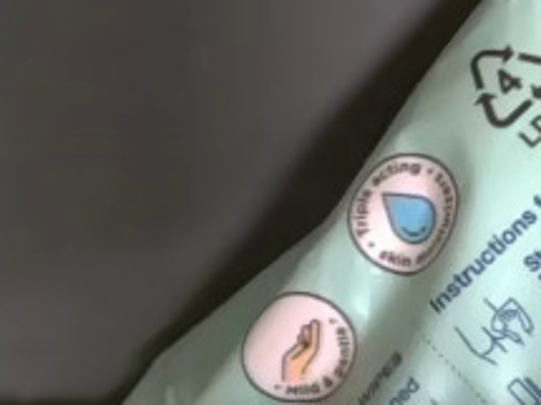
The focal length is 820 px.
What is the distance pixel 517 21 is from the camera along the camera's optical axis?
87mm

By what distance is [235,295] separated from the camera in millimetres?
111

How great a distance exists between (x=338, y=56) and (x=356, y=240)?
0.111 feet

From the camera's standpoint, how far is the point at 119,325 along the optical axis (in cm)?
11.3

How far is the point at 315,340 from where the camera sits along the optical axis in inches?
3.23

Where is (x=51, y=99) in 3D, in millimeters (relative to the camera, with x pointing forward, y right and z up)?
(112, -28, 13)

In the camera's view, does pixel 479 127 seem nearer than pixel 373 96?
Yes

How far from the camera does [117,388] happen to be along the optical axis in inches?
4.48

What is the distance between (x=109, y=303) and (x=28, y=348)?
13 millimetres

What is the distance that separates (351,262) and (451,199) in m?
0.01

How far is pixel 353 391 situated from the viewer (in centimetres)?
7.9

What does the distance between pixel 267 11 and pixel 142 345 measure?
4.8cm

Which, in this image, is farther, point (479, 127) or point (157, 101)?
point (157, 101)

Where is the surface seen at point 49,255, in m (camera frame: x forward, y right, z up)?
(0.113, -0.029, -0.007)

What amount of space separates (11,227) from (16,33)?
1.00 inches

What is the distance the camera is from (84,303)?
11.3 cm

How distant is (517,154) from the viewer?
79 millimetres

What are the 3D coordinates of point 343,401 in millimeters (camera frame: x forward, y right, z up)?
(79, 7, -19)

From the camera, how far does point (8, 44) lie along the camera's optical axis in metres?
0.11

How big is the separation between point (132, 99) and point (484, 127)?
0.162 feet
